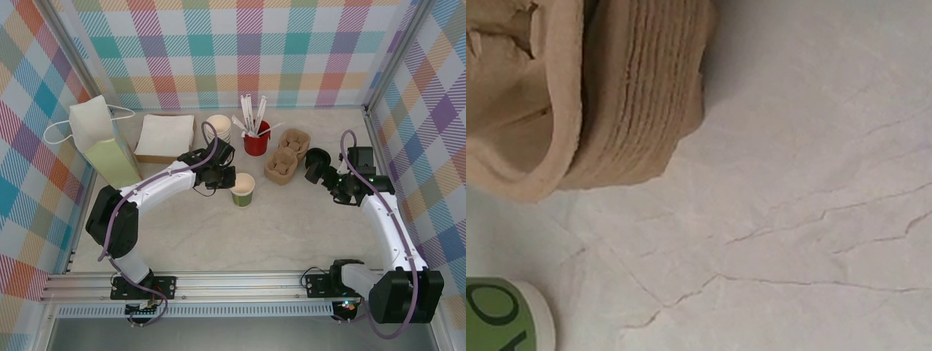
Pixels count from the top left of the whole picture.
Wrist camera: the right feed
Prompt: How far do you reckon pixel (645, 329) is from pixel (524, 25)? I need it in mm. Roughly is fine. Format: JSON
Response: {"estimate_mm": 153}

Prompt: Say the depth of pixel (738, 282). I need it in mm. Roughly is fine. Format: JSON
Response: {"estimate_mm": 278}

Prompt: Measured from the camera, is pixel (645, 329) farther than pixel (524, 25)? Format: JSON
Response: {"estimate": true}

Prompt: At what distance from the camera does pixel (745, 106) appear? I need it in mm. Roughly is fine. Format: JSON
Response: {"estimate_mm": 270}

Prompt: what depth is pixel (693, 331) at
I need it in mm. Roughly is fine. Format: JSON
Response: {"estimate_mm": 294}

Prompt: I want to know how far pixel (713, 156) is from the camera. I need it in mm. Roughly is fine. Format: JSON
Response: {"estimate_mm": 281}

Prompt: distance from camera to pixel (673, 159)? I need it in mm. Roughly is fine. Format: JSON
Response: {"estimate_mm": 294}

